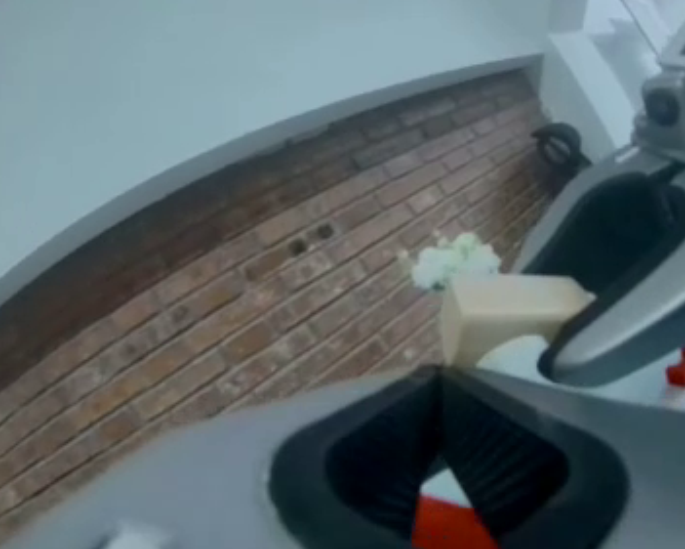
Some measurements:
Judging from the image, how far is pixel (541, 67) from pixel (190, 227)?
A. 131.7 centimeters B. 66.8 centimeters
A
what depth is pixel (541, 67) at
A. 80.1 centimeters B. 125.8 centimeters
A
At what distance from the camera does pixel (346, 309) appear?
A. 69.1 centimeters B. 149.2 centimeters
A
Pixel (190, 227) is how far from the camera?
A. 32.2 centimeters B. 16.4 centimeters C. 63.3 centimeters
C
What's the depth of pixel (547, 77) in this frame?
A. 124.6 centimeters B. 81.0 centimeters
B
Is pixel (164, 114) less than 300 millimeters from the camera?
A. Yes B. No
B
